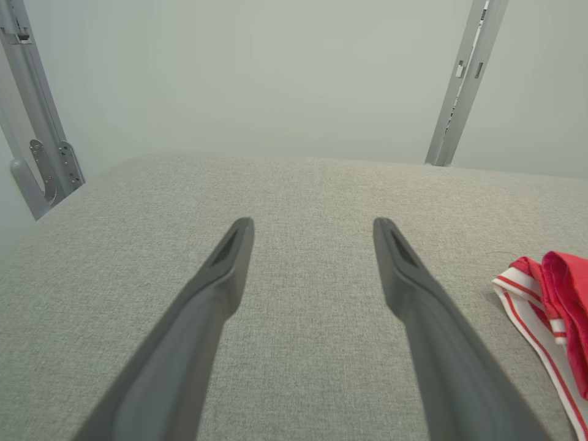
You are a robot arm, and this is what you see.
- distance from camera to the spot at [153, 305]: 9.0 inches
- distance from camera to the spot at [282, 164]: 17.6 inches
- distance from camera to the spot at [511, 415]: 2.0 inches
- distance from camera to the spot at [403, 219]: 12.8 inches
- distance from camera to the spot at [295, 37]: 25.2 inches
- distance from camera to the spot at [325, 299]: 9.3 inches
